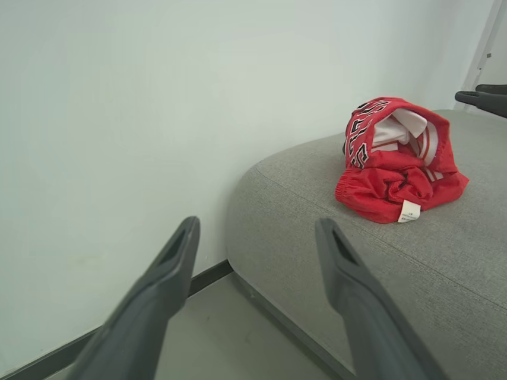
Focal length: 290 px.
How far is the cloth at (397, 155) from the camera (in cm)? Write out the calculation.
Actual size ≈ 14.8 cm
Endpoints: (342, 174), (448, 138)
Size in the image = √((448 − 342)² + (174 − 138)²) = 112 px
Distance from the camera = focal length × actual size ÷ size in the image = 290 × 14.8 ÷ 112 = 38.3 cm
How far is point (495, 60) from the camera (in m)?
1.11
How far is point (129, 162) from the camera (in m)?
0.44
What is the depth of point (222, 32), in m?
0.45
